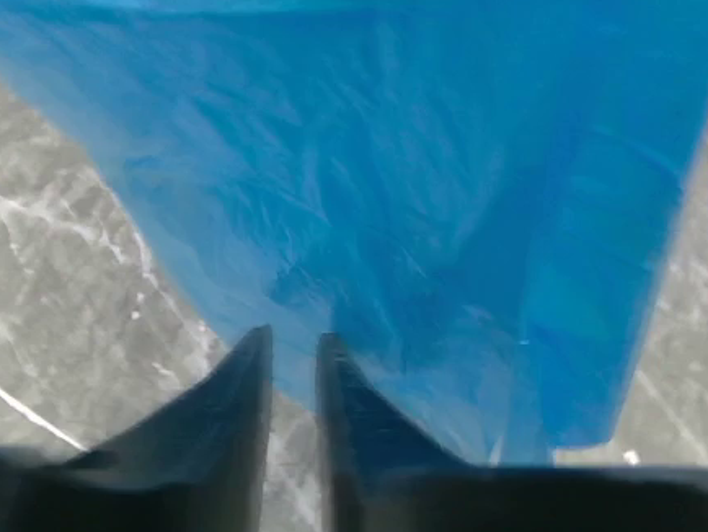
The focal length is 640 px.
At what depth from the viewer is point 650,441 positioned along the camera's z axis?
0.405 metres

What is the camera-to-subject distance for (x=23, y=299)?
317 millimetres

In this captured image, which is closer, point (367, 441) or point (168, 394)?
point (367, 441)

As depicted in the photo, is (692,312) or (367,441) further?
(692,312)

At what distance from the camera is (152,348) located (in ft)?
1.077

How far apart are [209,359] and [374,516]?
1.005 feet

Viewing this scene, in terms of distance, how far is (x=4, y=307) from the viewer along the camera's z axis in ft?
1.025

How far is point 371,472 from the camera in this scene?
7.2cm

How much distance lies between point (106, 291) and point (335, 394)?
263mm

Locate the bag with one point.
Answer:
[452,119]

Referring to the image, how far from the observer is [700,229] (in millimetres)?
500

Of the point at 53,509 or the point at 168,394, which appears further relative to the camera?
the point at 168,394

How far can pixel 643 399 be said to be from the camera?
416 millimetres

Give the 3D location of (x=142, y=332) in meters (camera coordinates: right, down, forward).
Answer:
(-0.111, 0.035, 0.330)

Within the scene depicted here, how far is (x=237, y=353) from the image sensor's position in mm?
126

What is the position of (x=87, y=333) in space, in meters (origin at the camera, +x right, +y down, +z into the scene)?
(-0.137, 0.035, 0.321)

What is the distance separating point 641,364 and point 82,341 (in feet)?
1.135

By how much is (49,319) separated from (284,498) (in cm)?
15.1
